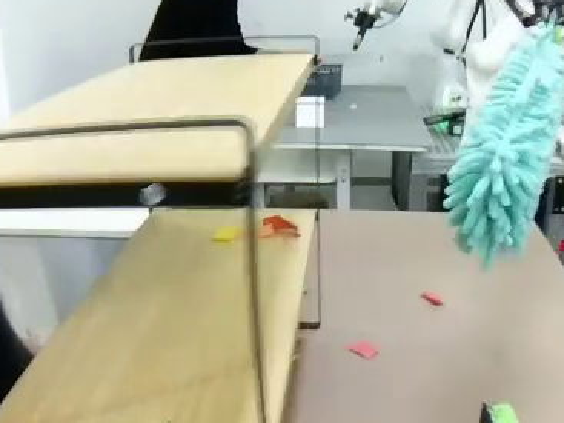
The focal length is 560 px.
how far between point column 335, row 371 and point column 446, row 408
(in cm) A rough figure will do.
The distance separating point column 335, row 371 and point column 446, row 408 is roughly 14cm.

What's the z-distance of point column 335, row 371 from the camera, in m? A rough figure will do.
The depth of point column 335, row 371 is 0.62m.

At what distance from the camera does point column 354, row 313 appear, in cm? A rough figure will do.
Point column 354, row 313 appears at a camera distance of 73cm.

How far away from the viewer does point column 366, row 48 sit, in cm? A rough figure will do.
Point column 366, row 48 appears at a camera distance of 325cm.

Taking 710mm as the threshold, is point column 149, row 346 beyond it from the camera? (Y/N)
N

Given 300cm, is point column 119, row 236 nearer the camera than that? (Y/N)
Y

